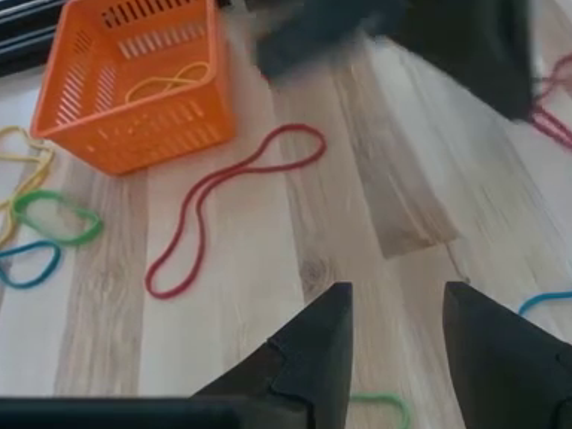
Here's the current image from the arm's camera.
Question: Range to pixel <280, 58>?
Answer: Approximately 16.4 cm.

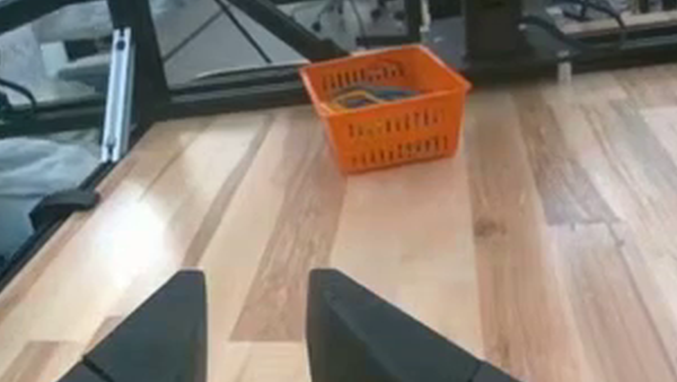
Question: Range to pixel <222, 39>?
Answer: Approximately 90.4 cm.

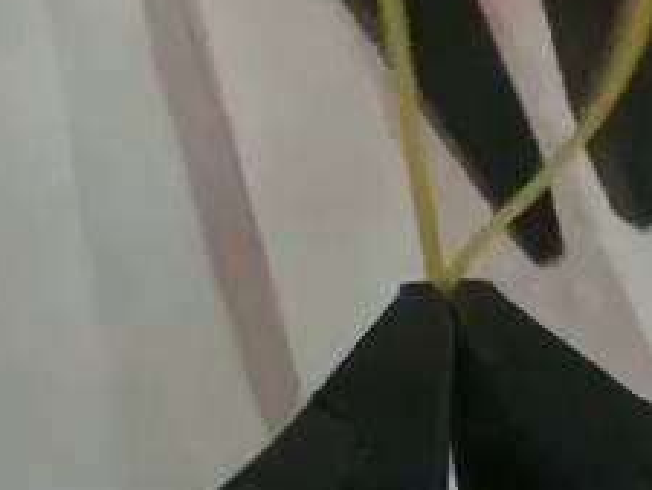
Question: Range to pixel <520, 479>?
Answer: Approximately 7.6 cm.

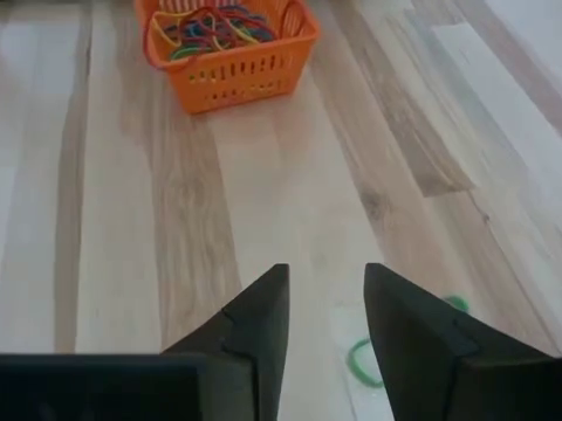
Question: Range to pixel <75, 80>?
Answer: Approximately 30.6 cm.

